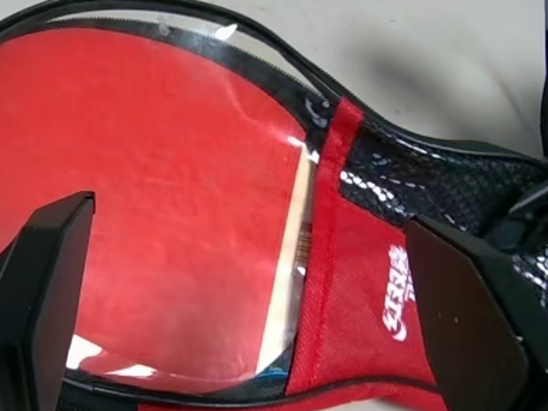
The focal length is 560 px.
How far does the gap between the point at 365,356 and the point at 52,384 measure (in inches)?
6.70

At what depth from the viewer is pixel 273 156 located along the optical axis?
0.27 m

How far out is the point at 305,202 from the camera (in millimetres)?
265

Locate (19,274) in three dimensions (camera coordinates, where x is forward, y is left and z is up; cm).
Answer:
(8.6, 4.1, -1.1)

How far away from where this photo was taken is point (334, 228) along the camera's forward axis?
0.869 feet

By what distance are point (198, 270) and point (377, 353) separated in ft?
0.27

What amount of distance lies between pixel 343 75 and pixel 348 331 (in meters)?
0.18

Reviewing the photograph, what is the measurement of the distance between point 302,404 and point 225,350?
1.45 inches

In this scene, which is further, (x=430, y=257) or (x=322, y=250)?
(x=322, y=250)

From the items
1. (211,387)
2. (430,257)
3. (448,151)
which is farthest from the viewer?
(448,151)

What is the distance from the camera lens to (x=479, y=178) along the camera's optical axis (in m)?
0.29

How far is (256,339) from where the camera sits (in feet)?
0.73

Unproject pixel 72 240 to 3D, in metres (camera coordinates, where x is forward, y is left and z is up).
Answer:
(0.104, 0.039, -0.007)

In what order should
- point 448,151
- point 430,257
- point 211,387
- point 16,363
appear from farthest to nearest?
point 448,151 > point 211,387 > point 430,257 > point 16,363

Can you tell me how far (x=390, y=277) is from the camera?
26.2 cm

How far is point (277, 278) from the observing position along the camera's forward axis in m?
0.24

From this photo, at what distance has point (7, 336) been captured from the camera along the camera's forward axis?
74 mm

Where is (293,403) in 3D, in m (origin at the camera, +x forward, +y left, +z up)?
(0.219, -0.007, -0.076)

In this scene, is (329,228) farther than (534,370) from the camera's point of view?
Yes

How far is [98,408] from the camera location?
188mm

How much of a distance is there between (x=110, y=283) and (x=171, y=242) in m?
0.03
